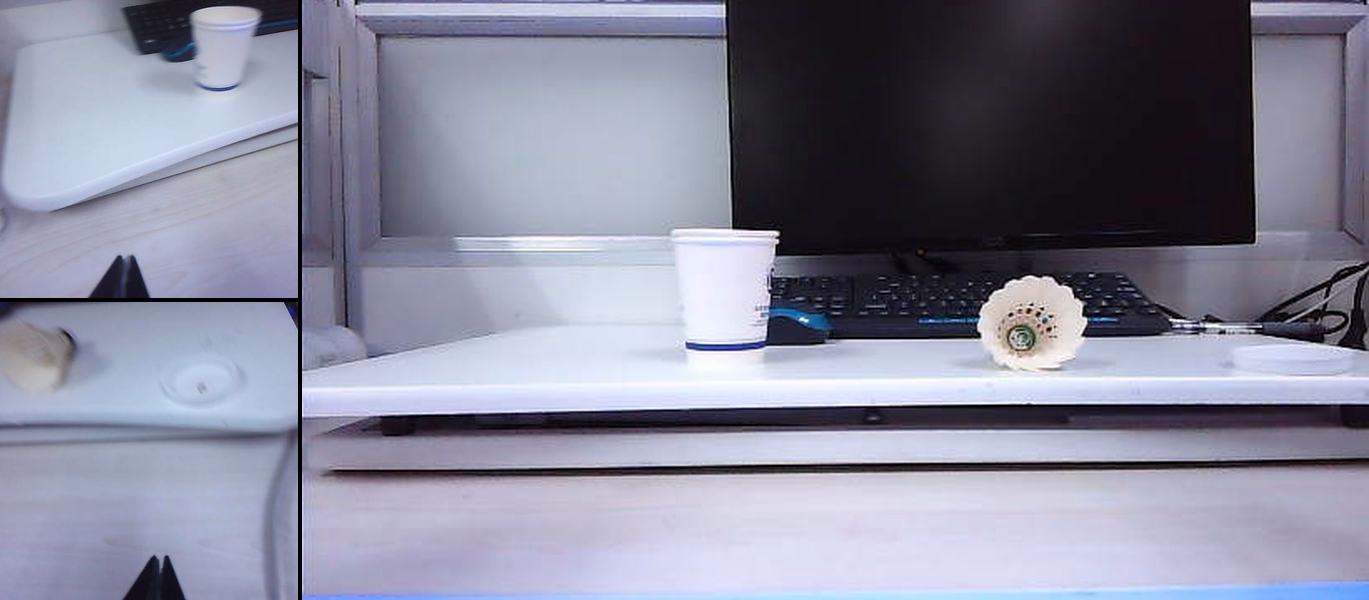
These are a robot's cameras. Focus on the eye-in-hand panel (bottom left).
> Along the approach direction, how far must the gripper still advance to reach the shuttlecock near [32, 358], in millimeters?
226 millimeters
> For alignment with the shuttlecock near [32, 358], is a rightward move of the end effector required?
Nope
